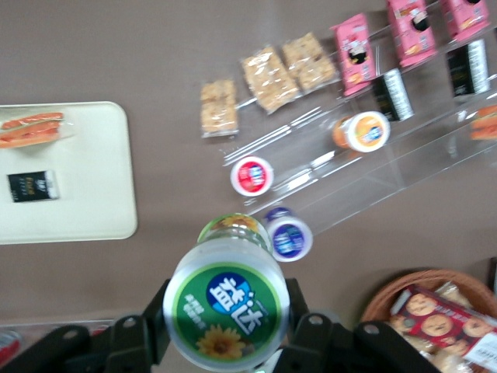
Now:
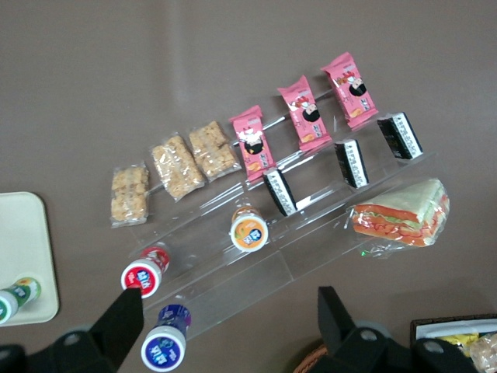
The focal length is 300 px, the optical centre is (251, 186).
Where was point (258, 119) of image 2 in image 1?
[364, 26]
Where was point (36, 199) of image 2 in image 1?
[119, 109]
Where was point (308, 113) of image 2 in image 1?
[416, 22]
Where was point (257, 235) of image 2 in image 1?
[377, 133]
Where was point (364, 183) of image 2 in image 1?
[484, 89]
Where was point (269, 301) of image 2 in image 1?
[349, 230]
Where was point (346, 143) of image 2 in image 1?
[471, 43]
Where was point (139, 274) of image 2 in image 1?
[252, 170]
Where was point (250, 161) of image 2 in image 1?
[351, 72]
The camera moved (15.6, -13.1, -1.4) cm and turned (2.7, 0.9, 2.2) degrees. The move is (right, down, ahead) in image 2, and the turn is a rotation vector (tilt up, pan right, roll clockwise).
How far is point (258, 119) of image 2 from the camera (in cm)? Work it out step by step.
Match in image 1: (364, 26)
Lens distortion: small
With the camera's turn undone = (364, 26) rotated by (-2.7, -0.9, -2.2) degrees = (350, 41)
Parallax in x = 350 - 258 = 92 px
Pixels from centre = 350 - 251 = 99 px
Depth = (focal length * move right - pixels from centre * move ahead) / parallax = (300 * 15.6 - 99 * (-1.4)) / 92 = (4680 - (-138.6)) / 92 = 4818.6 / 92 = 52.4 cm
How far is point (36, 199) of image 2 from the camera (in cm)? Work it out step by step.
Match in image 1: (119, 109)
Lens distortion: small
With the camera's turn undone = (119, 109) rotated by (-2.7, -0.9, -2.2) degrees = (112, 129)
Parallax in x = 112 - 36 = 76 px
Pixels from centre = 112 - 251 = -139 px
Depth = (focal length * move right - pixels from centre * move ahead) / parallax = (300 * 15.6 - (-139) * (-1.4)) / 76 = (4680 - 194.6) / 76 = 4485.4 / 76 = 59.0 cm
